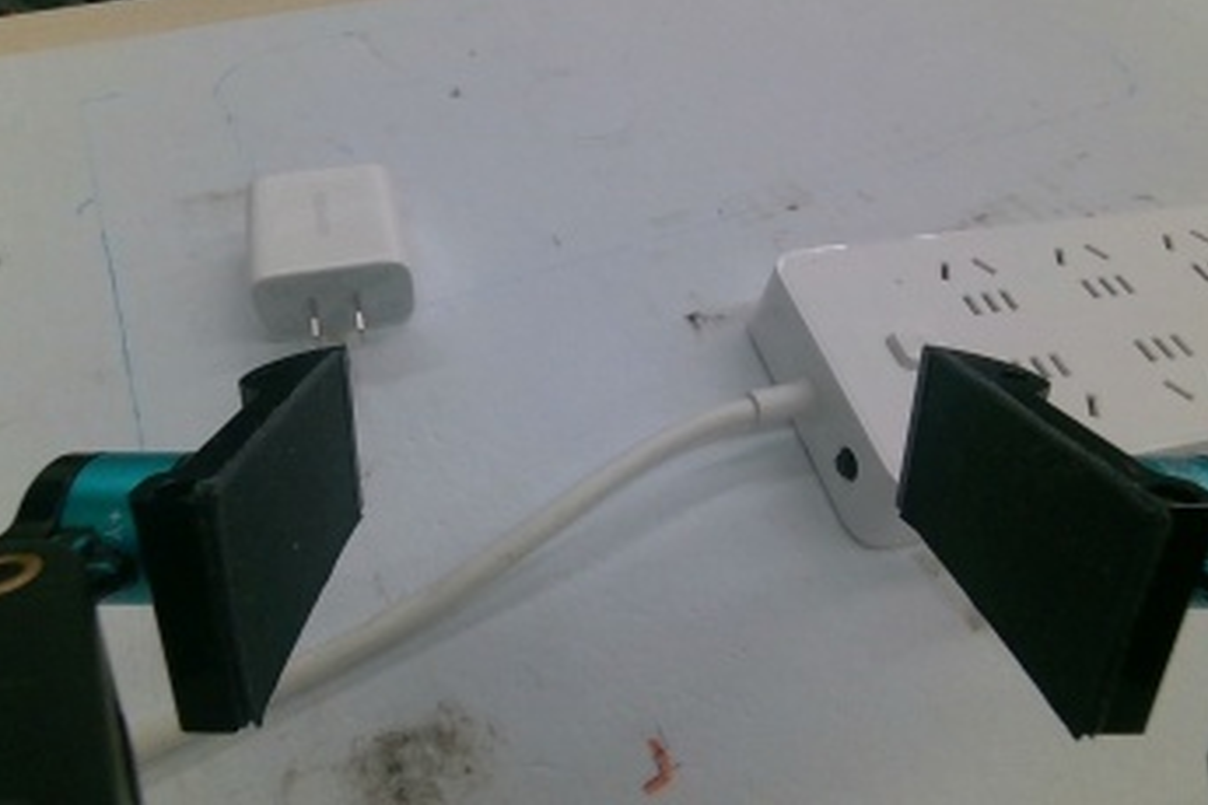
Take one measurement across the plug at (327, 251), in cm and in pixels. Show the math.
Real span ≈ 4.3 cm
Endpoints: (251, 260), (401, 243)
Span in the image = √((401 - 251)² + (260 - 243)²) = 151 px
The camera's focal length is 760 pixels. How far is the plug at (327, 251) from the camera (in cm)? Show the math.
Depth = focal length × real span / span in the image = 760 × 4.3 / 151 = 21.6 cm
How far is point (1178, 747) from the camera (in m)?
0.178
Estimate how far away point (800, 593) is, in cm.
19.6
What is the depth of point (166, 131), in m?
0.299
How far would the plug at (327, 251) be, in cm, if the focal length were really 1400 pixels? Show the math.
Depth = focal length × real span / span in the image = 1400 × 4.3 / 151 = 39.9 cm
